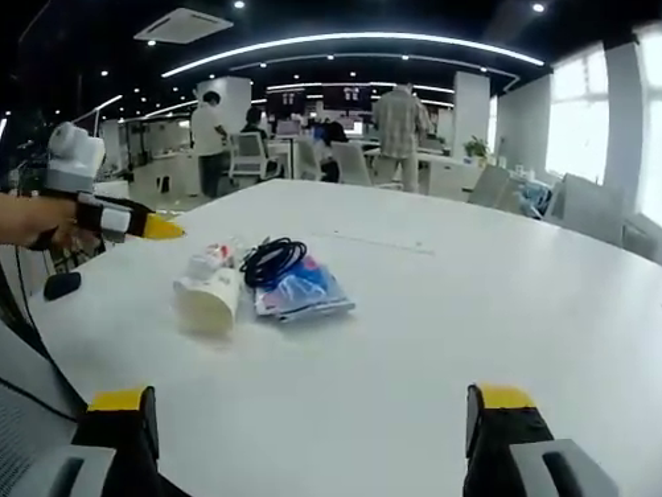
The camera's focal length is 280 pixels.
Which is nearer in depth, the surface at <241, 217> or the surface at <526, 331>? The surface at <526, 331> is nearer the lens.
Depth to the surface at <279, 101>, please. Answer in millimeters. Approximately 3431 mm.
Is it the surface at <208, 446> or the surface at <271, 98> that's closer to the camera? Looks like the surface at <208, 446>.
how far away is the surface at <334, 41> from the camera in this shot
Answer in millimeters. It's 4046 mm away.
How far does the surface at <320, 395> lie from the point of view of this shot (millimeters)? It's 252 mm away.
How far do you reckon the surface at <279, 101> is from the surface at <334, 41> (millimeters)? I get 1994 mm.
